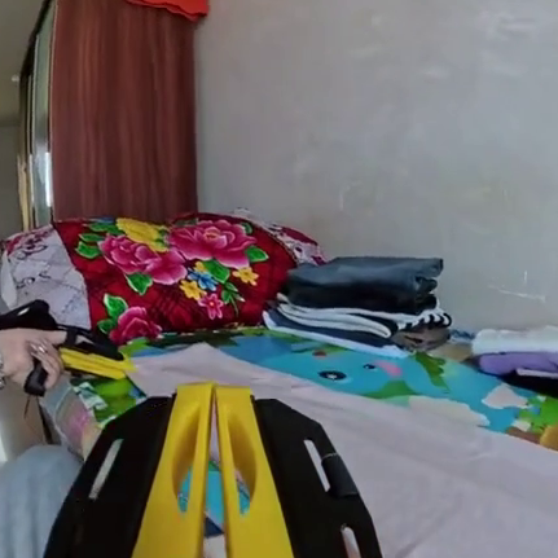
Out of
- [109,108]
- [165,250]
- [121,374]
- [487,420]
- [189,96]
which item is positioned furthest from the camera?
[189,96]

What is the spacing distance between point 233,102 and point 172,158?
16.22 inches

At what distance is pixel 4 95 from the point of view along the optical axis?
3737 millimetres

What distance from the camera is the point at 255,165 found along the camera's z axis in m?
1.69

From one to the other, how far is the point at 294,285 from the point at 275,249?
0.953ft

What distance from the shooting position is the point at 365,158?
4.305 ft

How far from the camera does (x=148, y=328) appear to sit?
807mm

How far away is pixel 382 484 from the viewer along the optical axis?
0.900 ft

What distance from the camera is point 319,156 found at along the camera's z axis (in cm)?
144.7

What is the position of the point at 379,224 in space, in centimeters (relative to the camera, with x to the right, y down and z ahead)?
(35.1, -19.9, 128.7)

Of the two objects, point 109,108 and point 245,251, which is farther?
point 109,108

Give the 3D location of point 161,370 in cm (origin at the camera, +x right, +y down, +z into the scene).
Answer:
(-21.6, 16.3, 62.7)

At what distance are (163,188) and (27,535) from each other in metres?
1.70

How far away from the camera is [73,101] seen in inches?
57.61

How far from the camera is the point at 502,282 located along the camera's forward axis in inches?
39.39

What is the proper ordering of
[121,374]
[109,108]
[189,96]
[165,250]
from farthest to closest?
[189,96], [109,108], [165,250], [121,374]

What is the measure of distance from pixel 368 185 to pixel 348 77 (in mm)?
437

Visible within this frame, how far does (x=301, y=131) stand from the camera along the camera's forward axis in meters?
1.50

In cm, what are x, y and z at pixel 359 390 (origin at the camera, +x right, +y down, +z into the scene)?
(13.8, 17.8, 58.6)

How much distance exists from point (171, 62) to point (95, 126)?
0.59 m

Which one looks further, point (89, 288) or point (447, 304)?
point (447, 304)

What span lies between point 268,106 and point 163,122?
0.55 m

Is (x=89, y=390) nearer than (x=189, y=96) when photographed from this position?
Yes
